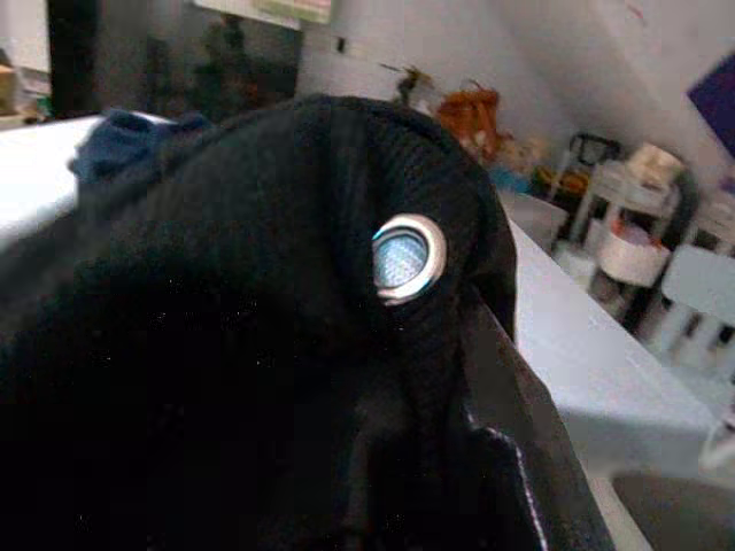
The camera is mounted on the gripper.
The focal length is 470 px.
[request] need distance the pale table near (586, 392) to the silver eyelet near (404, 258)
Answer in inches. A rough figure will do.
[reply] Around 12 in, point to point.
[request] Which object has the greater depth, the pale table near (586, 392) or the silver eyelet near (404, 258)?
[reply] The farther one is the pale table.
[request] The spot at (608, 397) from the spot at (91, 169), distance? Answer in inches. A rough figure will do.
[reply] My estimate is 18 in.
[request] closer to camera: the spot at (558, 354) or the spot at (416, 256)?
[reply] The spot at (416, 256) is in front.
